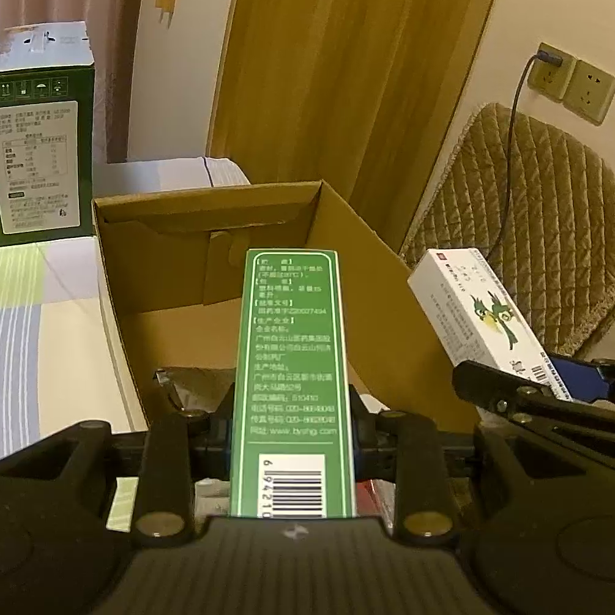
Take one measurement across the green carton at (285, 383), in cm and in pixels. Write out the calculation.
Real size: about 2.9 cm
Opposite edges: (234, 383), (347, 383)
Apparent size = 347 - 234 = 113 px
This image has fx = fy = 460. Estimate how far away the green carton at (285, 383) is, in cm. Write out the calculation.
Depth = focal length * real size / apparent size = 460 * 2.9 / 113 = 11.8 cm
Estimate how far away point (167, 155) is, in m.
0.931
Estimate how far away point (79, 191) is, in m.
0.450
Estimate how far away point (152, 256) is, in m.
0.381
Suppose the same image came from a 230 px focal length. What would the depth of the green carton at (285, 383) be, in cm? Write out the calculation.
Depth = focal length * real size / apparent size = 230 * 2.9 / 113 = 5.9 cm
